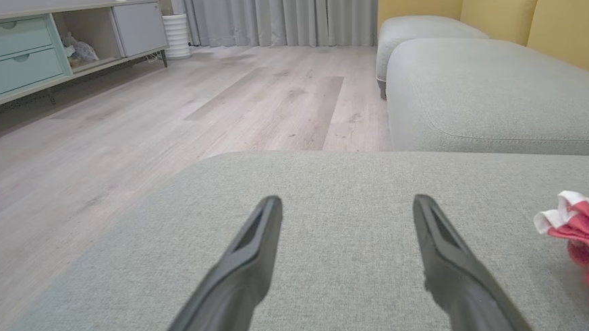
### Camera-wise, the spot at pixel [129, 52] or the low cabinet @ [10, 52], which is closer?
The low cabinet @ [10, 52].

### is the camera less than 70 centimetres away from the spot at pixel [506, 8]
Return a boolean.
False

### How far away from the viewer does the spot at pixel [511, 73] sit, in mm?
745 millimetres.

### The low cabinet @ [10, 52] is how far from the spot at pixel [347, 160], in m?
1.947 metres.

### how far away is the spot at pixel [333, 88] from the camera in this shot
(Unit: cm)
207.5 centimetres.

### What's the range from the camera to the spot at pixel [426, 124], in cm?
63.3 centimetres.

